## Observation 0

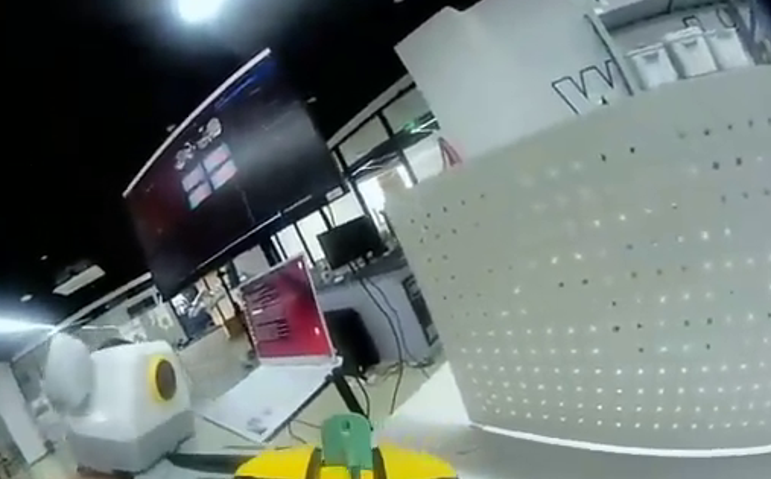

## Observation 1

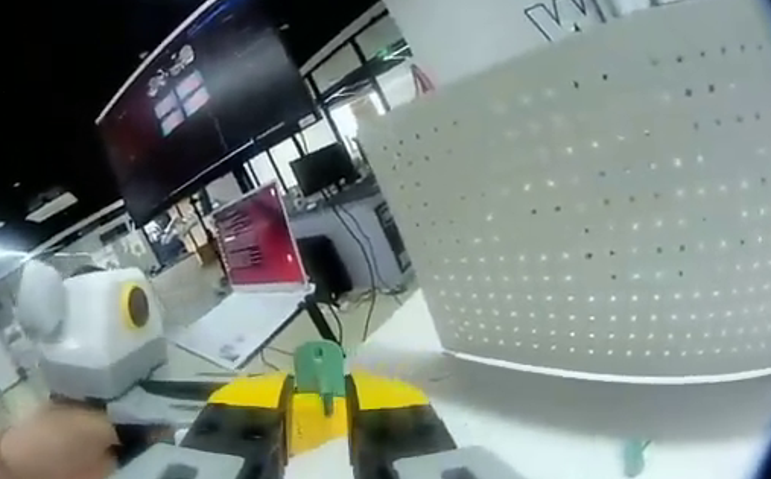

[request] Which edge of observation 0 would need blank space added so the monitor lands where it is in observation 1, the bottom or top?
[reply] bottom
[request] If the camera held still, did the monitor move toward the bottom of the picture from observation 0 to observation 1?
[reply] no
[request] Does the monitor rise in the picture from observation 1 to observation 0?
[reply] no
